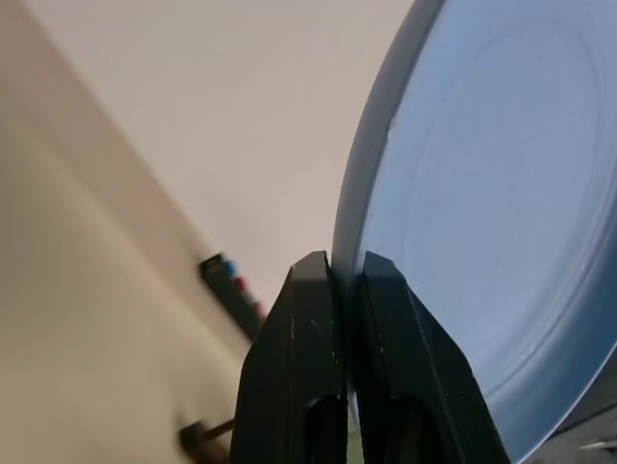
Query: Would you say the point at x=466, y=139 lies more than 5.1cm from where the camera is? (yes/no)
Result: Yes
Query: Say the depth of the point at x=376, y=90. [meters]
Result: About 0.081m from the camera.
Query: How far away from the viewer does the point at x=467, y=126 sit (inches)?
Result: Its depth is about 4.7in.
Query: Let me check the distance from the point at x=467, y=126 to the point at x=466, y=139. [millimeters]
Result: Roughly 4mm.
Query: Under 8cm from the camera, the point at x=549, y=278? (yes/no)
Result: No
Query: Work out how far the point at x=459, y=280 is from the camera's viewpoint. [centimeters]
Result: The camera is 14.5cm from the point at x=459, y=280.
